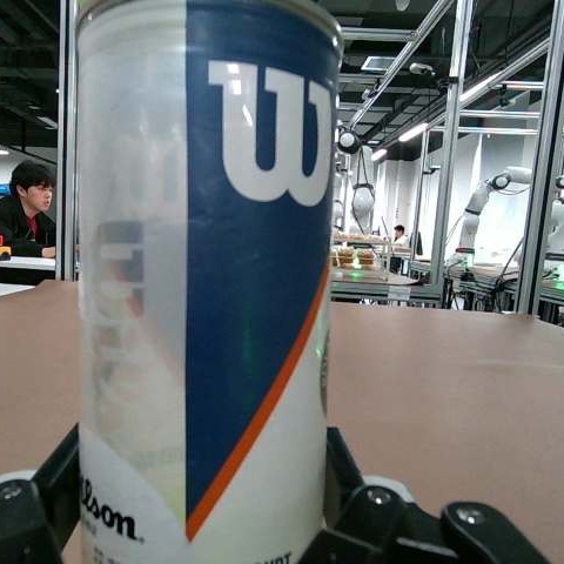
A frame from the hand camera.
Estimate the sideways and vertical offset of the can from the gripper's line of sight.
0.5 cm to the right and 6.9 cm up should do it.
